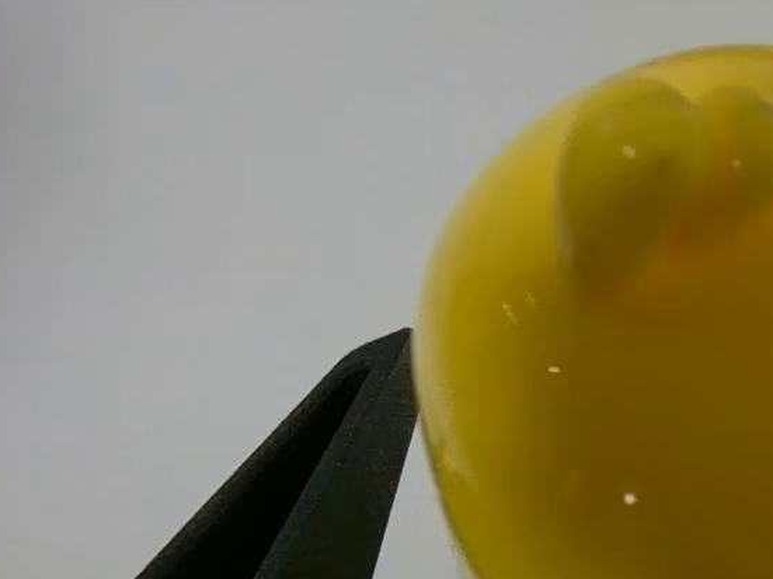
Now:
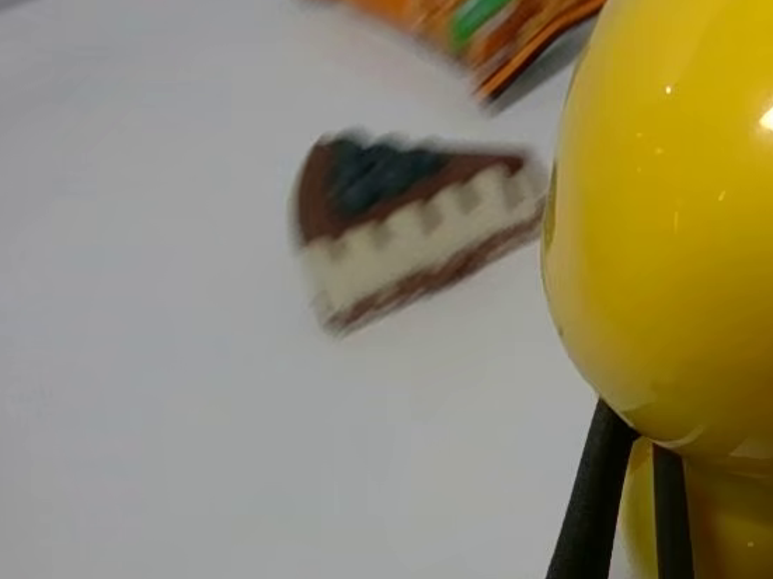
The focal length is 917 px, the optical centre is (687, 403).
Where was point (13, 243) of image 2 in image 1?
out of view
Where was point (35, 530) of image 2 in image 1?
[168, 174]
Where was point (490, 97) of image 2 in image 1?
out of view
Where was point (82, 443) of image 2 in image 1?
[229, 69]
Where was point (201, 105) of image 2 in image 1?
out of view
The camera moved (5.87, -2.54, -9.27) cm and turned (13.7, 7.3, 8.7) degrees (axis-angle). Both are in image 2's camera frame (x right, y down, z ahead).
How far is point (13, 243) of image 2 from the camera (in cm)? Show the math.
Match in image 1: out of view, so can't triangulate
Depth ≈ 42.3 cm
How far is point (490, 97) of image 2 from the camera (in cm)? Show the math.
Match in image 1: out of view, so can't triangulate
Depth ≈ 46.5 cm
